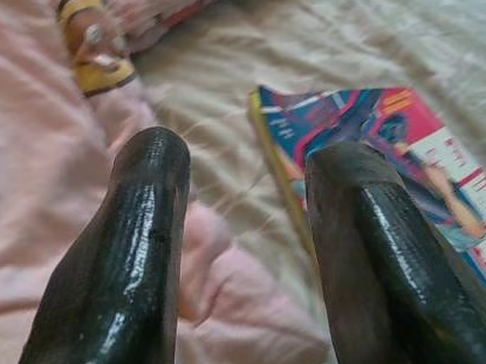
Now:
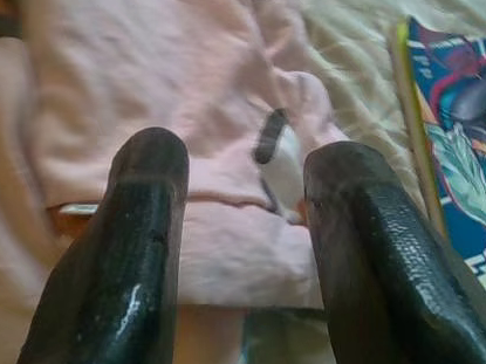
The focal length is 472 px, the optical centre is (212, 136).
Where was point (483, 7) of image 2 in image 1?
[334, 66]
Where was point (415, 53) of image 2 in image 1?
[271, 118]
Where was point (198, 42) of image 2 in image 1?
[23, 148]
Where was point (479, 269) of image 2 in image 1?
hidden
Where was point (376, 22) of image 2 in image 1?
[235, 98]
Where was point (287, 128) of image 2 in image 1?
hidden
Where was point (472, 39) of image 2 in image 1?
[328, 94]
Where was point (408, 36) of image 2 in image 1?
[261, 104]
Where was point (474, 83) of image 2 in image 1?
[337, 133]
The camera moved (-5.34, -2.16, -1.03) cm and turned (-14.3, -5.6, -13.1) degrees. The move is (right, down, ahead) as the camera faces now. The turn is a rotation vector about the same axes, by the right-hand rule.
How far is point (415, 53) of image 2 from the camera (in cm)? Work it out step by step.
In image 1: (271, 118)
Lens distortion: small
With the camera's turn undone = (271, 118) rotated by (14.3, 5.6, 13.1) degrees = (338, 16)
Disparity in x = 338 − 415 = -77 px
Pixels from centre = 338 − 212 = 126 px
Depth = (focal length × move right − pixels from centre × move ahead) / disparity = (472 × (-5.34) − 126 × (-1.03)) / (-77) = (-2520.48 − (-129.78)) / (-77) = -2390.7 / (-77) = 31.0 cm
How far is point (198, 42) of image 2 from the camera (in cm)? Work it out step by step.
In image 1: (23, 148)
Lens distortion: small
With the camera's turn undone = (23, 148) rotated by (14.3, 5.6, 13.1) degrees = (84, -8)
Disparity in x = 84 − 198 = -114 px
Pixels from centre = 84 − 212 = -128 px
Depth = (focal length × move right − pixels from centre × move ahead) / disparity = (472 × (-5.34) − (-128) × (-1.03)) / (-114) = (-2520.48 − 131.84) / (-114) = -2652.32 / (-114) = 23.3 cm
